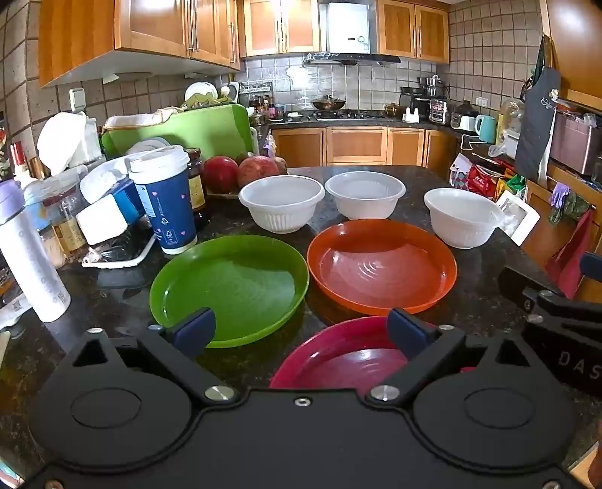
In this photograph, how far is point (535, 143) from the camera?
109.7 cm

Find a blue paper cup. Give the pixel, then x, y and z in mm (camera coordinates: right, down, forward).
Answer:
[166, 199], at (-187, -61, 345)

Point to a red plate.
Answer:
[339, 357]

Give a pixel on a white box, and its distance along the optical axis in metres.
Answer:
(519, 218), 1.272 metres

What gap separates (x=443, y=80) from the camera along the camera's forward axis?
99.34 inches

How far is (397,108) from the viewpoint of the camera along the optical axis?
276.8 centimetres

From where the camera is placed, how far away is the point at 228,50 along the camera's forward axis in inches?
68.35

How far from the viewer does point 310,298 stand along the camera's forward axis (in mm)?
311

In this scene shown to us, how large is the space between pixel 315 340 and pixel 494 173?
213.7 cm

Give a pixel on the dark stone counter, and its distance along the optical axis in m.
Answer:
(470,301), 0.286 m

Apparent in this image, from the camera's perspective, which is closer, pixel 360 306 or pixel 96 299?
pixel 360 306

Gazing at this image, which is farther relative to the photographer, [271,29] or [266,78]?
[266,78]

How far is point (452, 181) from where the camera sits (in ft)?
7.934

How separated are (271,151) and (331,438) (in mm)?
2067

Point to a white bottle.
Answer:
(26,256)

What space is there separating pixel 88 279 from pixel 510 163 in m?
2.182

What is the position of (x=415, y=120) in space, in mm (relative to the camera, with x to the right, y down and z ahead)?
(1127, -1259, 2495)

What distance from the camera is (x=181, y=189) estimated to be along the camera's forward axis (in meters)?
0.358

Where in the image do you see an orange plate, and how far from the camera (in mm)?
[380,265], 350 mm

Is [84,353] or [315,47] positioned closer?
[84,353]

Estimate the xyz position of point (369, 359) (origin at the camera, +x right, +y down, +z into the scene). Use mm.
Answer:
(59, 104, 234)

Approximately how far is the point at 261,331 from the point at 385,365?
0.117 m

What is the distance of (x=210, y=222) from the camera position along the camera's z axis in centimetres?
47.8
